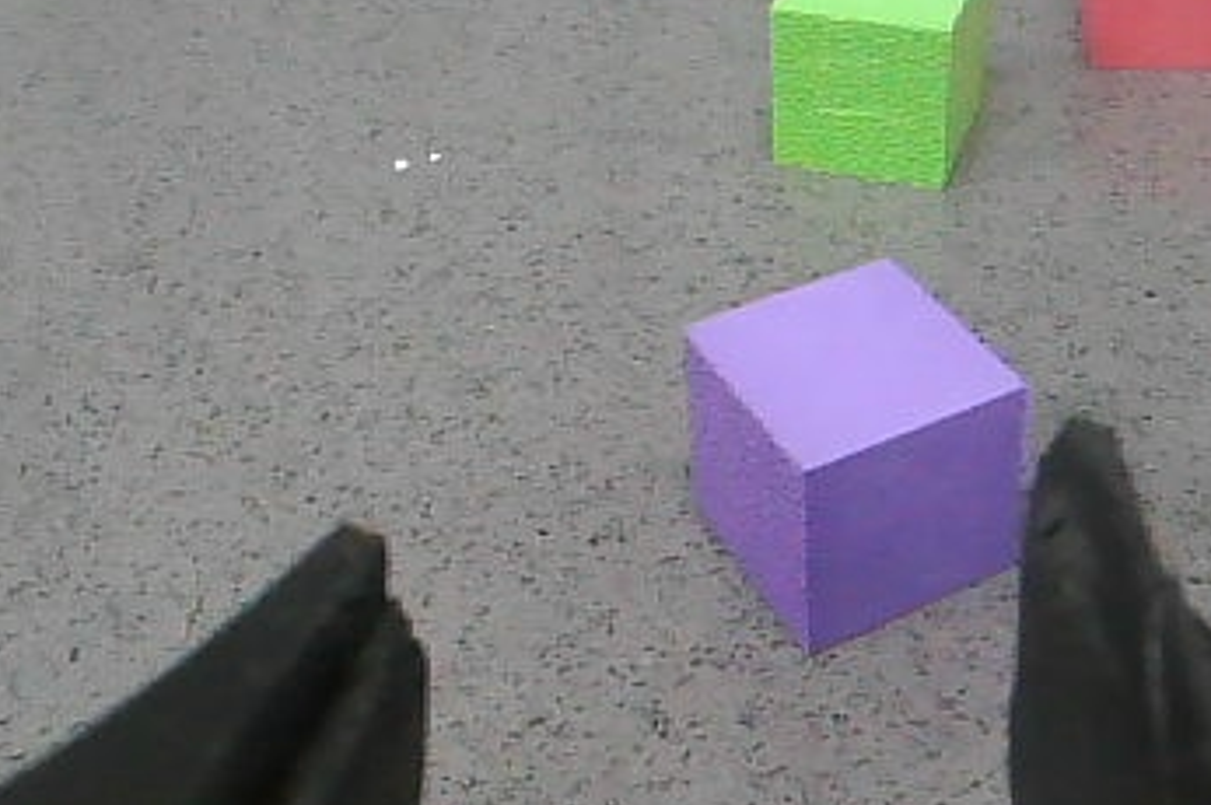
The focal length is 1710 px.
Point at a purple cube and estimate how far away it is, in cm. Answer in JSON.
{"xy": [859, 428], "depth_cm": 38.3}
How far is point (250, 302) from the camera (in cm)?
53.2
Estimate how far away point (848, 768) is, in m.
0.38
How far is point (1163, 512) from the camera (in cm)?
44.2
